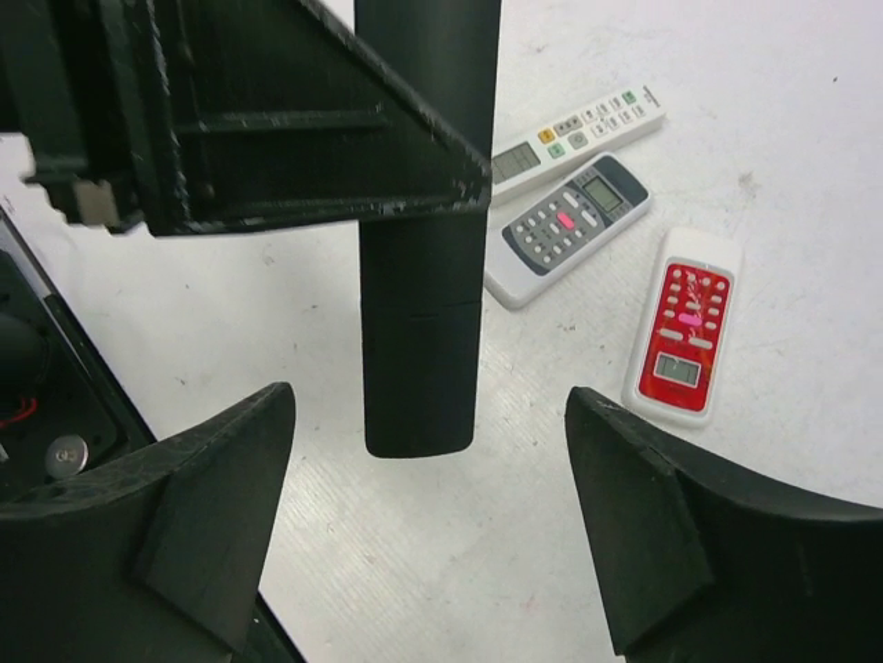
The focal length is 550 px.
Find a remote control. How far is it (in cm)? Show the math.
Pixel: (599, 200)
Edges: (539, 201), (582, 260)
Size in the image = sqrt((582 - 539)^2 + (260 - 201)^2) = 73 px
Real size ≈ 5.2 cm
Depth = focal length * real size / size in the image = 550 * 5.2 / 73 = 39.2 cm
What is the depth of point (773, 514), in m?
0.06
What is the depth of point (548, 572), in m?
0.33
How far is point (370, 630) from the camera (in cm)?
33.0
